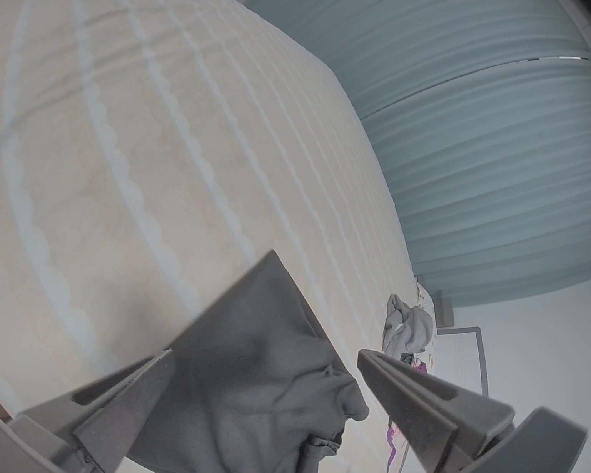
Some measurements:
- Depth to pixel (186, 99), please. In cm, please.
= 17.9
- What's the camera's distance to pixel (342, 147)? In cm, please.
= 56.9
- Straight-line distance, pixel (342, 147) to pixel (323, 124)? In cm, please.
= 10.4
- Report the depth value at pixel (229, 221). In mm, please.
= 187
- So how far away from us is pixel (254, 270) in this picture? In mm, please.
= 187
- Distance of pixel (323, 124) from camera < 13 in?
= No.
